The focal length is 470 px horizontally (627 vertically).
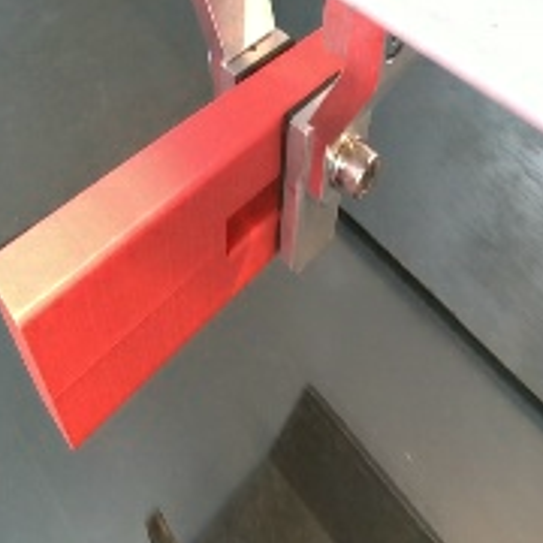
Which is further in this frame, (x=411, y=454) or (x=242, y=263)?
(x=411, y=454)

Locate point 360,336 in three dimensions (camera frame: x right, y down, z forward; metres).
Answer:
(0.060, 0.034, 0.324)

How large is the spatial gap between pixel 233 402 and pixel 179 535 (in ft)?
0.223

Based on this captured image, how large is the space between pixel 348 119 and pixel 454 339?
245 millimetres

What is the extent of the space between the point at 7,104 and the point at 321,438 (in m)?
0.268

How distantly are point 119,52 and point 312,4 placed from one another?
157mm

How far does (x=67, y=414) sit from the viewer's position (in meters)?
0.103

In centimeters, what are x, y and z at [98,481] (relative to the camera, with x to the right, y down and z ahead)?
(-9.8, 8.9, 25.6)

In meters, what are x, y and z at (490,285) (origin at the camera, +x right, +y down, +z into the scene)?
(0.145, 0.007, 0.320)

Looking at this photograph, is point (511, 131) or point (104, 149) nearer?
point (511, 131)

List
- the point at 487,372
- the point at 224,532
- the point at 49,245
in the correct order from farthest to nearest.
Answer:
the point at 487,372 → the point at 224,532 → the point at 49,245

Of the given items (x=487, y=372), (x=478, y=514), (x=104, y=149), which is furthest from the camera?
(x=104, y=149)

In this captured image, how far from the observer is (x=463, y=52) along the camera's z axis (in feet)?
0.245

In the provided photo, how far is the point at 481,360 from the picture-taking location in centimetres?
32.5

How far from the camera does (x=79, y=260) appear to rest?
0.092 m

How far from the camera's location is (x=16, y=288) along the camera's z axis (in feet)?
0.290

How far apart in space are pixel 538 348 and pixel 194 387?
219 millimetres

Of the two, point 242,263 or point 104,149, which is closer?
point 242,263

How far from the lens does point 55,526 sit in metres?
0.241

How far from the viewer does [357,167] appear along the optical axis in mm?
119

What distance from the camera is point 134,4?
37.0 centimetres

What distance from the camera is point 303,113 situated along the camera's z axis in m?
0.122

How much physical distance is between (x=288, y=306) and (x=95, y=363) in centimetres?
23.4
